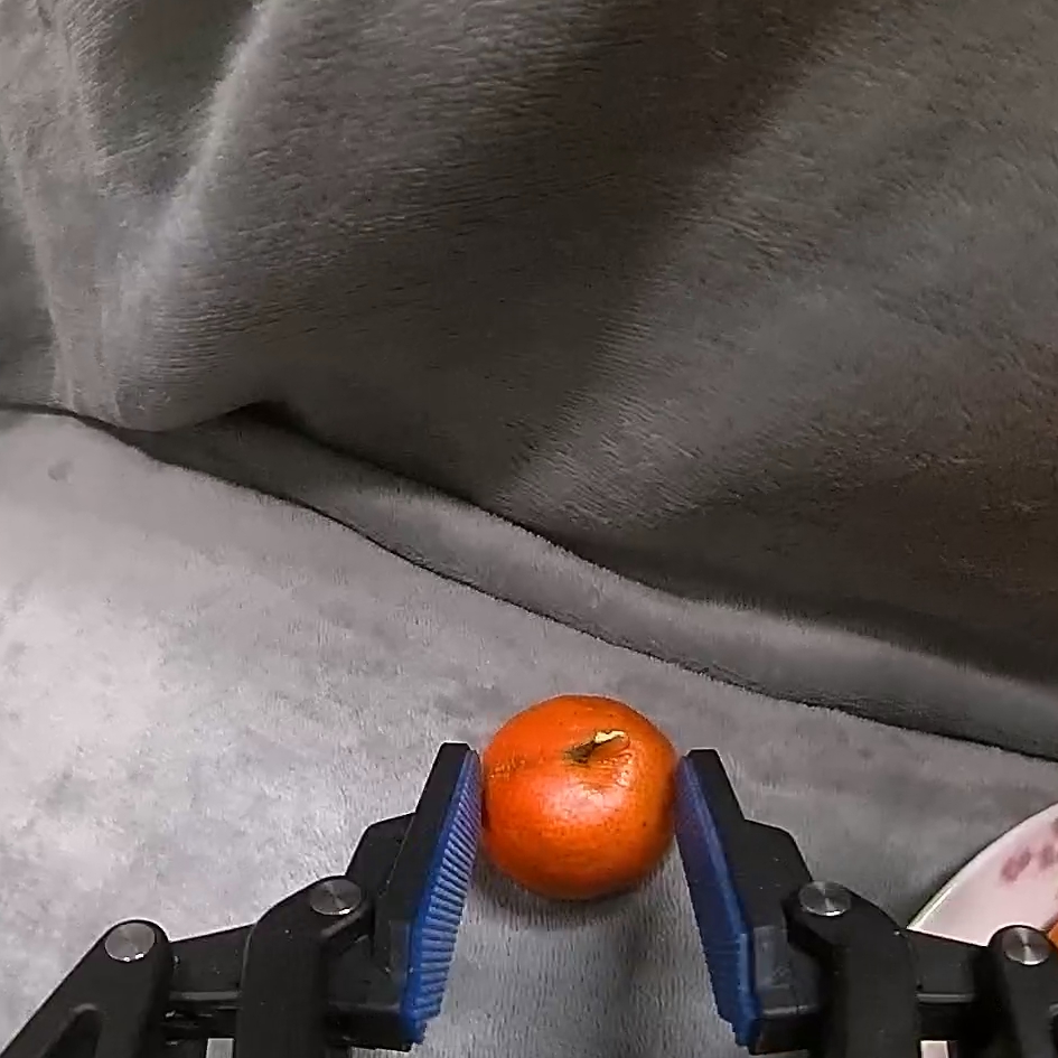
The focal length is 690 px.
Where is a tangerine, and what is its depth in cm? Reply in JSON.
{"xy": [580, 773], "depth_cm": 11.5}
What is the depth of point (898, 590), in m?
0.138
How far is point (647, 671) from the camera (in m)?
0.166
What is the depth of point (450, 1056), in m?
0.112
